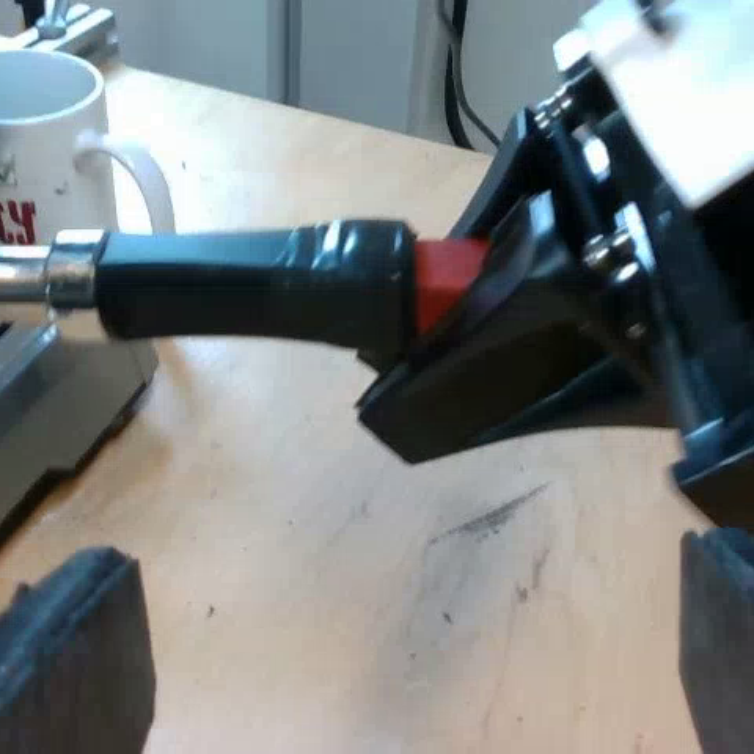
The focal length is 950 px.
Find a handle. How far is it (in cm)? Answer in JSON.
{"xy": [333, 283], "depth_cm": 20.6}
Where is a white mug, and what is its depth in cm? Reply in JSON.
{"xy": [47, 157], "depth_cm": 41.8}
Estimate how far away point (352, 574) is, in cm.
36.0
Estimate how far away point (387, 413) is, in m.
0.219
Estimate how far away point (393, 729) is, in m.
0.313
